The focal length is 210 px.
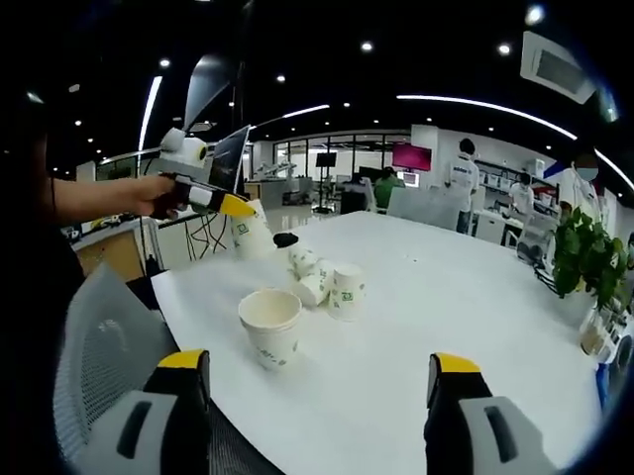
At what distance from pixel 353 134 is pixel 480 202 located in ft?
13.751

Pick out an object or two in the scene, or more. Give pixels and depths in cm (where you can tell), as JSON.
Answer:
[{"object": "upside-down cup", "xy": [347, 291], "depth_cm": 33.8}, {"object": "grey mesh chair", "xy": [95, 346]}, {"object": "upright cup", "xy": [271, 326]}, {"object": "white table", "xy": [426, 308], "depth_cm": 37.8}]

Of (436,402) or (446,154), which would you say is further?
(446,154)

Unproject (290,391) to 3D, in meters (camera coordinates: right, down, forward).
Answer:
(-0.033, 0.170, 0.219)

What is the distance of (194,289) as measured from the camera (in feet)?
1.389

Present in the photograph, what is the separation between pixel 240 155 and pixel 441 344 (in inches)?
27.49

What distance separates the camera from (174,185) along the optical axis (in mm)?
244

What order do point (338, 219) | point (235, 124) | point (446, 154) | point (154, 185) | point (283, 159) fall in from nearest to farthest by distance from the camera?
point (154, 185) < point (235, 124) < point (338, 219) < point (446, 154) < point (283, 159)

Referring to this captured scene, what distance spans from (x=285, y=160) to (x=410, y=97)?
3767mm

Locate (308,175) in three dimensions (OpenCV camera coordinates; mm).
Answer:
(-233, -2099, 5254)

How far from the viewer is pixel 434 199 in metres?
1.044

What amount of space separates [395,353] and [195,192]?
1.217 feet

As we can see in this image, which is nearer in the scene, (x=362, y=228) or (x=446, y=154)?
(x=362, y=228)

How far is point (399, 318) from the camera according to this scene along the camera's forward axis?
1.161 feet

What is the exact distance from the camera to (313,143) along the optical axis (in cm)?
532.0

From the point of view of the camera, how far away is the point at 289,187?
5127 millimetres

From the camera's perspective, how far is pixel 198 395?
0.063 metres

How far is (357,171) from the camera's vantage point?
5.281 meters
